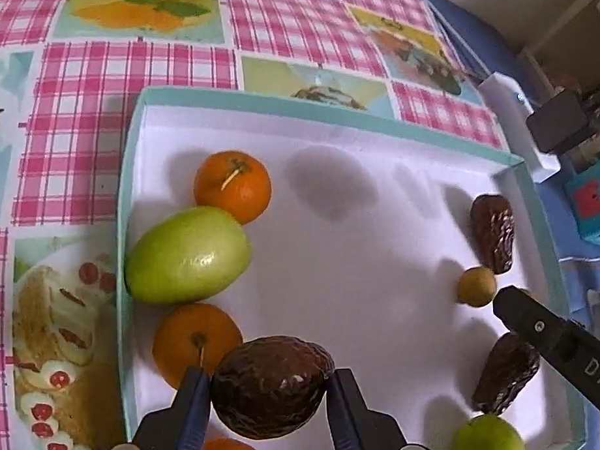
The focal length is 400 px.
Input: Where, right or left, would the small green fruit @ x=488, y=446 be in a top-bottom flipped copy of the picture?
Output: right
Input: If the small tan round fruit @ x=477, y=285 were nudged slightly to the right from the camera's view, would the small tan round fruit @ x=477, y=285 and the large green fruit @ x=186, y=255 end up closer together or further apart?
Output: further apart
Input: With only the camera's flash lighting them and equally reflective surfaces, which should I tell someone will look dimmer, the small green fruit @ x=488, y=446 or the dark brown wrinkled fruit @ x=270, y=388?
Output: the small green fruit
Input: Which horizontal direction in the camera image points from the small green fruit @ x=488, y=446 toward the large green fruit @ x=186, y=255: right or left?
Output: left
